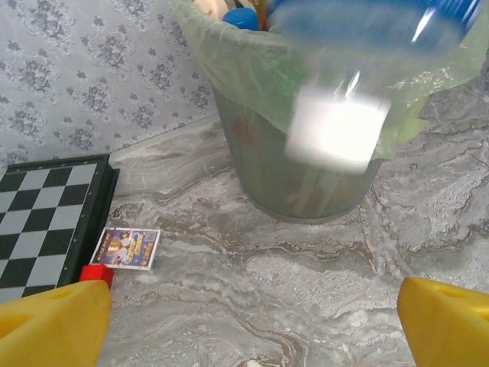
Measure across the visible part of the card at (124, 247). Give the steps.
Real span ~ 5.9 cm
Endpoints: (123, 268), (126, 228)
Span in pixels = sqrt((126 - 123)**2 + (268 - 228)**2) = 40 px
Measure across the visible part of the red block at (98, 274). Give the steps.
Real span ~ 4.0 cm
Endpoints: (81, 270), (112, 278)
Span in pixels = sqrt((112 - 81)**2 + (278 - 270)**2) = 32 px
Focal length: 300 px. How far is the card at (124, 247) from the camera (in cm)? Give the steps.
Distance = focal length * real span / span in pixels = 300 * 5.9 / 40 = 44.2 cm
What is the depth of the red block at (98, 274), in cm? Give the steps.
Distance = focal length * real span / span in pixels = 300 * 4.0 / 32 = 37.5 cm
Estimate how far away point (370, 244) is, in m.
0.404
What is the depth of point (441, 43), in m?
0.198
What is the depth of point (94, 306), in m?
0.085
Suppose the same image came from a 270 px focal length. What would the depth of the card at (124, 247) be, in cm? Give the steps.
Distance = focal length * real span / span in pixels = 270 * 5.9 / 40 = 39.8 cm
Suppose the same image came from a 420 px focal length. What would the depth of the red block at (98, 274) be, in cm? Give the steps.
Distance = focal length * real span / span in pixels = 420 * 4.0 / 32 = 52.5 cm
